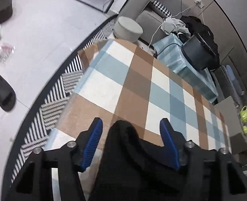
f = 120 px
What's the distance to the spot at column 88, row 173 from the camera position (centimeters)? around 15.0 cm
How far is the spot at column 164, row 50 located from the tablecloth at column 134, row 90 (centimeters)? around 105.1 cm
Checking: how far is the tablecloth at column 134, row 90 from my camera right now (centimeters)? around 27.3 cm
please estimate depth for the spot at column 225, row 117
Measure in centimeters. around 75.9 cm
How far from the camera would you say the spot at column 164, row 50 is (centimeters)? around 112.2 cm
